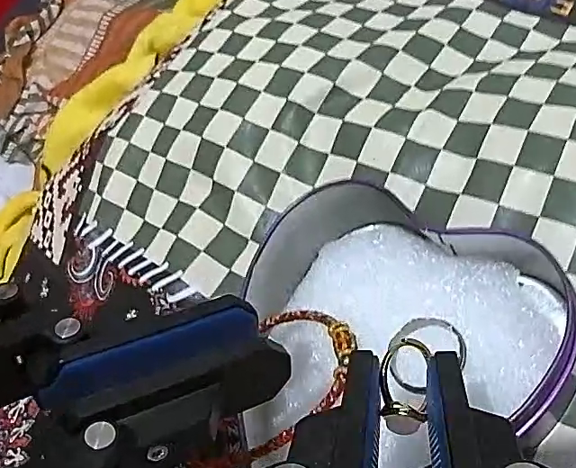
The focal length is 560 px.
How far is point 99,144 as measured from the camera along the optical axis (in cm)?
29.3

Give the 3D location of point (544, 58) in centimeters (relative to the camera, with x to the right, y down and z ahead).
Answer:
(10.5, -7.4, 20.6)

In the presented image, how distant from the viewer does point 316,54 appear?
243 mm

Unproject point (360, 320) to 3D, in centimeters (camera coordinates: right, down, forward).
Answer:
(2.1, 2.6, 16.4)

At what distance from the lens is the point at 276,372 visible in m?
0.131

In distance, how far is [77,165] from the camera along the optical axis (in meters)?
0.309

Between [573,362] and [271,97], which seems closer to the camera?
[573,362]

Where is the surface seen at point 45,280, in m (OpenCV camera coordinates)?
(-0.140, 0.026, 0.297)

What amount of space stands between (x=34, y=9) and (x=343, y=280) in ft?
3.291

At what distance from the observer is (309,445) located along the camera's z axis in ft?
0.299

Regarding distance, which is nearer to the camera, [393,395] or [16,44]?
[393,395]

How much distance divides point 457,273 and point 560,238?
3.7 centimetres

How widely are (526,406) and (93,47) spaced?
0.709 m

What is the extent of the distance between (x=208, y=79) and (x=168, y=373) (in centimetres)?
17.4

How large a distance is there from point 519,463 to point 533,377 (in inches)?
2.20

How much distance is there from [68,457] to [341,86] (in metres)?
0.182

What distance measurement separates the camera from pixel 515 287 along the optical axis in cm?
14.7

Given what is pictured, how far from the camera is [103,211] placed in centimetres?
26.8

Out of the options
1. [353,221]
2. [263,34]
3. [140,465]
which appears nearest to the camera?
[140,465]

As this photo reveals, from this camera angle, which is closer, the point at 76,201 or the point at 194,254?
the point at 194,254

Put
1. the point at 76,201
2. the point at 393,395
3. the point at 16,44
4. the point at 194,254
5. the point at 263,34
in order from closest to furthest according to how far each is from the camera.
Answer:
the point at 393,395
the point at 194,254
the point at 263,34
the point at 76,201
the point at 16,44

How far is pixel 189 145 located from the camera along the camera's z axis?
0.820 feet

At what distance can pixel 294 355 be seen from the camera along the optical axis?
0.548 ft
